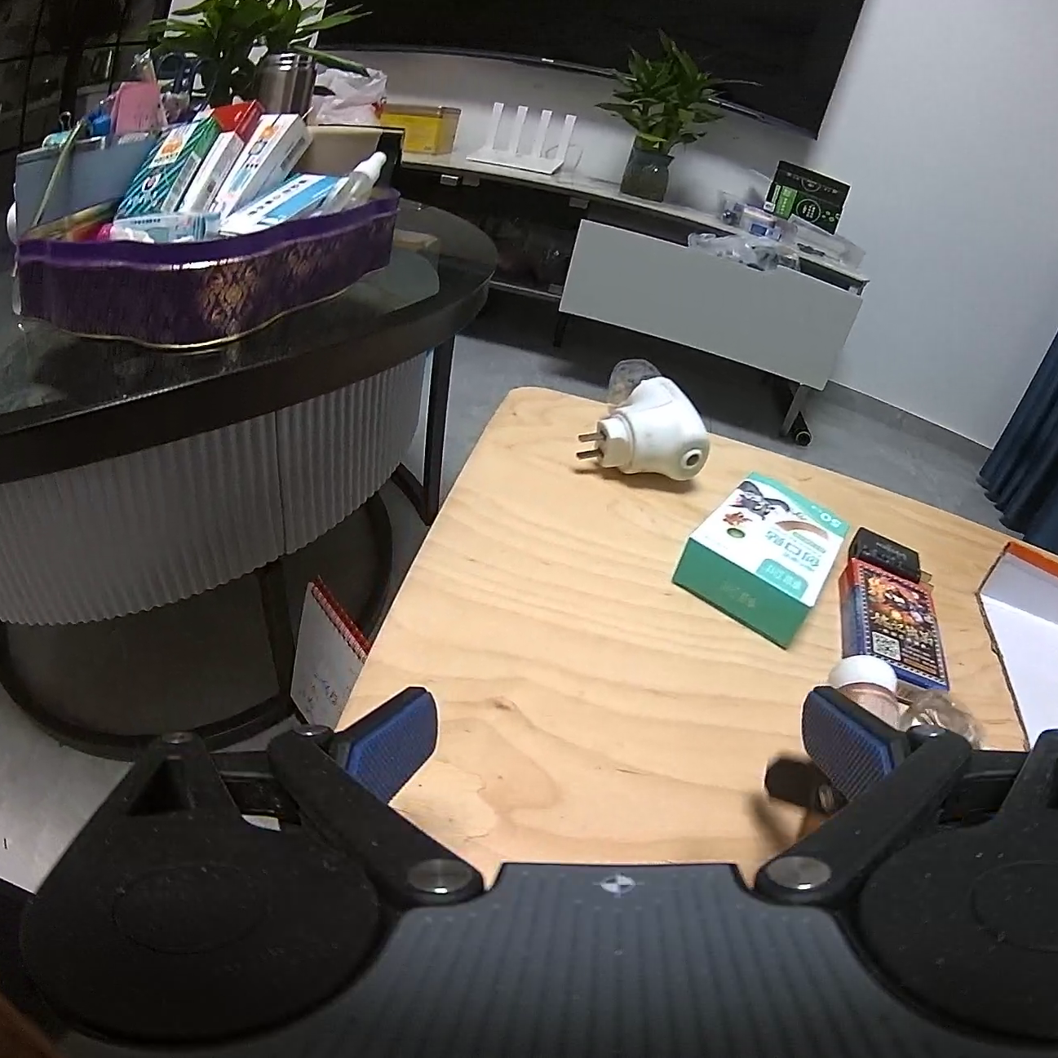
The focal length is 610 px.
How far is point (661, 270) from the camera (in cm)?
112.1
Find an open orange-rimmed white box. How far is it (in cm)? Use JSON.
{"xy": [1031, 643], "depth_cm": 36.4}
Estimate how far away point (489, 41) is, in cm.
110.7
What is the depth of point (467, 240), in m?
0.55
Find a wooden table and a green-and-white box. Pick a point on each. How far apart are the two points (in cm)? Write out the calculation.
Wooden table: at (559, 635), depth ≈ 26.6 cm
Green-and-white box: at (758, 557), depth ≈ 29.7 cm
Difference across the image ≈ 10.1 cm
Depth difference = 29.7 − 26.6 = 3.1 cm
Distance = √(difference across the image² + depth difference²) = √(10.1² + 3.1²) = 10.6 cm
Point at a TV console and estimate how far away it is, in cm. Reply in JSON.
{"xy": [705, 284], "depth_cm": 113.2}
